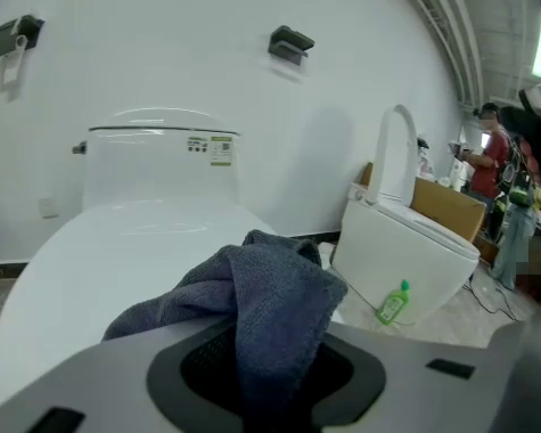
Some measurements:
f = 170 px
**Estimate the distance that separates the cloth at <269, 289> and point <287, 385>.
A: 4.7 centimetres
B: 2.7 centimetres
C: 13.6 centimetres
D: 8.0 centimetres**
A

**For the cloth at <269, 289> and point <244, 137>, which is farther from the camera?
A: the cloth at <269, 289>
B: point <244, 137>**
B

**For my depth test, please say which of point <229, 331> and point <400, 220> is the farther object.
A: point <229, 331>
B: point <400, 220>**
B

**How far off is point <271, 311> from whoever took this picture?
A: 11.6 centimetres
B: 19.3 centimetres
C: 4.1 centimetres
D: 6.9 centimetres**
D

